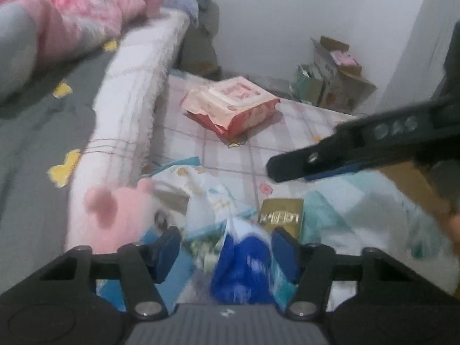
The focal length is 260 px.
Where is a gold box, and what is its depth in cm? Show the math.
Location: (281, 213)
Edge pixels: (259, 214), (301, 219)
Span in pixels = √((301 - 259)² + (219 - 214)²) = 42 px
Actual span ≈ 5.1 cm
Distance = focal length · actual span / span in pixels = 260 · 5.1 / 42 = 31.6 cm
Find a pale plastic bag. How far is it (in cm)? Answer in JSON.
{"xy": [375, 208], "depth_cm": 25.1}
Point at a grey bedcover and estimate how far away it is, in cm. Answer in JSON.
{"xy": [13, 142], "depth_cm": 27.7}
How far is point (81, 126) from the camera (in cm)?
31.7
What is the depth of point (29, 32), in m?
0.319
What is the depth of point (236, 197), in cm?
36.0
